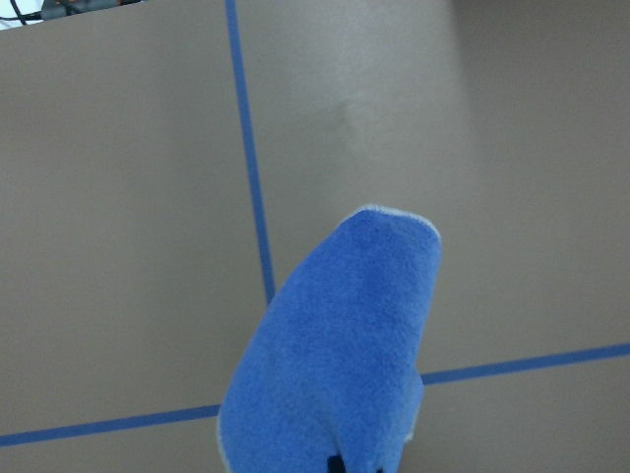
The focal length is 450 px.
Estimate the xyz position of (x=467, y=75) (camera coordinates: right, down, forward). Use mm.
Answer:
(139, -148, 421)

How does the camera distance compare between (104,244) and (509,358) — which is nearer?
(509,358)

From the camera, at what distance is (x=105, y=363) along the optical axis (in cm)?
42.4

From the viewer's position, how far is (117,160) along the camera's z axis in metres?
0.44

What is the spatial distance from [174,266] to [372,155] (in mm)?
212

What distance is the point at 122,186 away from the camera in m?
0.44

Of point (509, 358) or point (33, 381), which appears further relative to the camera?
point (33, 381)

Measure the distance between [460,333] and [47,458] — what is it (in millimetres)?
396

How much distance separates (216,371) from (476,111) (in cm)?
33.6

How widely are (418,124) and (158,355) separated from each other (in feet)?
1.05

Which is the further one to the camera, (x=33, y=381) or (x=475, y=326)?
(x=33, y=381)

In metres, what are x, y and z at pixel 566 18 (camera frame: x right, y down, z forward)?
(0.231, -0.200, 0.419)

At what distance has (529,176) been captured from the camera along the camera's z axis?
409 mm

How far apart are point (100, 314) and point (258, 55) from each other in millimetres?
288

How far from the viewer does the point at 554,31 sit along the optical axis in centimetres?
41.8

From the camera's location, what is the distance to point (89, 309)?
1.410ft

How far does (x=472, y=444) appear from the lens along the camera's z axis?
1.290ft

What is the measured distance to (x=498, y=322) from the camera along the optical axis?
0.40m

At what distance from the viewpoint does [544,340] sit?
0.40 meters

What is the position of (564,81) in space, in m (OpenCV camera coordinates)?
(0.226, -0.140, 0.414)

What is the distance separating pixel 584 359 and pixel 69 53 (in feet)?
1.84
